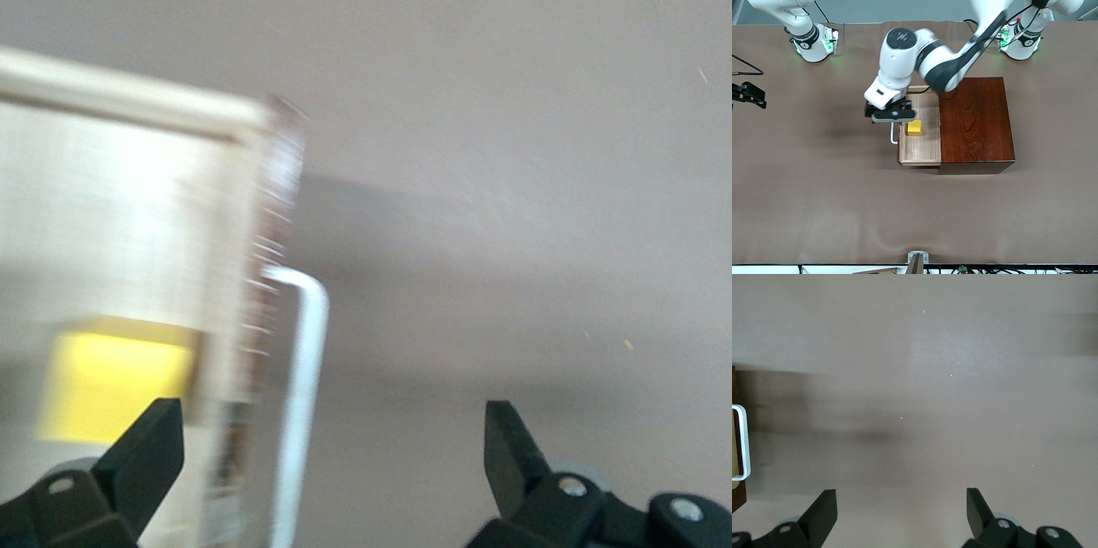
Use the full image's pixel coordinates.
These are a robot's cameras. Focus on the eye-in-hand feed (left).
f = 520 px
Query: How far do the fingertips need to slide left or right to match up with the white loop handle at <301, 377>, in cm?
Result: Lining my fingers up with the white loop handle at <301, 377> takes a sideways move of 4 centimetres to the left.
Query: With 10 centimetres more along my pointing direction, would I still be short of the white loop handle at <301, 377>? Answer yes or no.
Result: Yes
